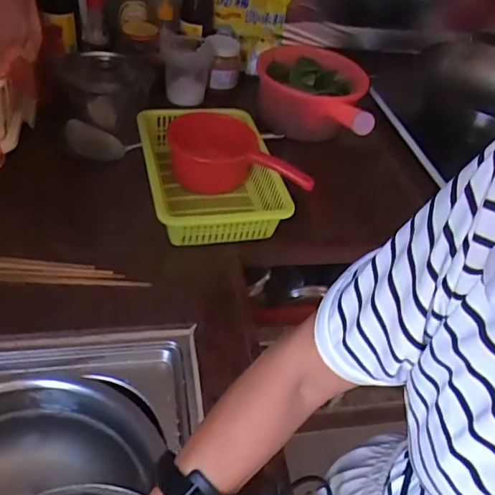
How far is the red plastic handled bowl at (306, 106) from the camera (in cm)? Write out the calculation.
Edge pixels: (258, 89), (368, 89)
Actual span: about 22.1 cm
Span in the image = 368 - 258 = 110 px
Focal length: about 490 px
Depth = focal length * actual span / span in the image = 490 * 22.1 / 110 = 98.4 cm
